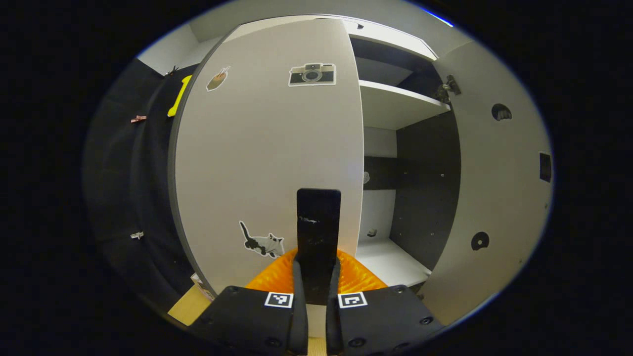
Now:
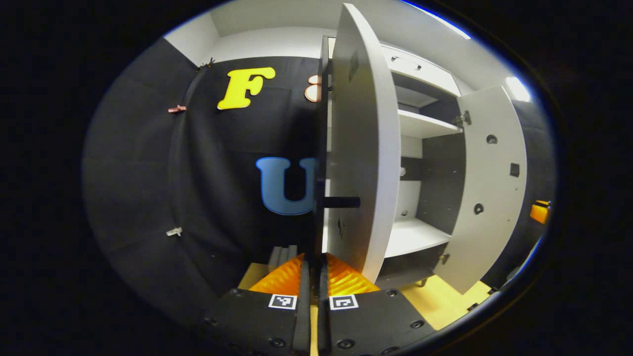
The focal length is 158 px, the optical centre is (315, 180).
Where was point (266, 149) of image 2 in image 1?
hidden
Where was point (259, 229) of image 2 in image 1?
hidden
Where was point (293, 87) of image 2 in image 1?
hidden
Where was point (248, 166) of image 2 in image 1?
hidden
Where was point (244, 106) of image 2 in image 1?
hidden
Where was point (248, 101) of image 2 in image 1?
hidden
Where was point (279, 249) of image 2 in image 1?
hidden
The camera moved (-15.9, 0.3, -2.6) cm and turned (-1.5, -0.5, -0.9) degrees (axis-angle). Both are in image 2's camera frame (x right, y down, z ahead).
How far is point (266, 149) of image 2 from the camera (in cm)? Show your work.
In image 1: hidden, so can't triangulate
Depth ~ 66.0 cm
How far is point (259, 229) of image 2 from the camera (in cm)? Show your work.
In image 1: hidden, so can't triangulate
Depth ~ 68.0 cm
